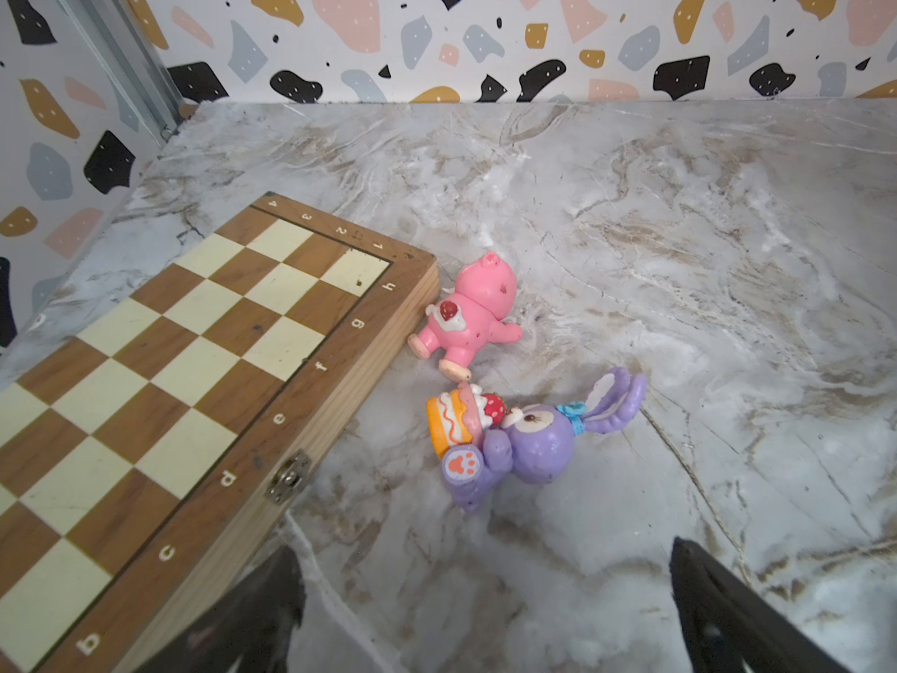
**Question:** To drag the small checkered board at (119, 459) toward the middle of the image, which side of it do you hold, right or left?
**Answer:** right

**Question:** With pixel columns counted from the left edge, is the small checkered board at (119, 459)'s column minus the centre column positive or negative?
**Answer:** negative

